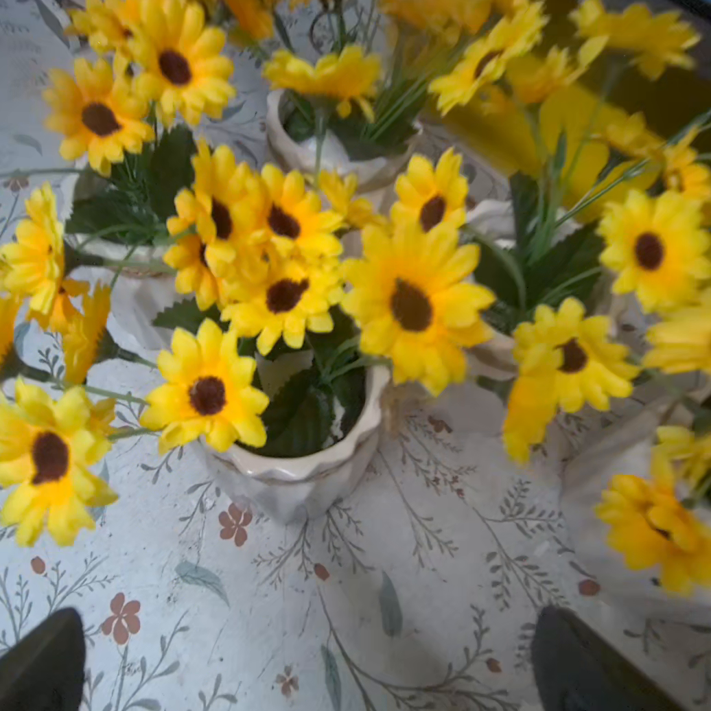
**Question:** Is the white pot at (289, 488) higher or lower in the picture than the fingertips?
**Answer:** higher

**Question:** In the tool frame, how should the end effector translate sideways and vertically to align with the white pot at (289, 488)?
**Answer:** 1.2 centimetres to the left and 2.7 centimetres down

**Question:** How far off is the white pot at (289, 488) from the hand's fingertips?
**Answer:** ~8.2 centimetres

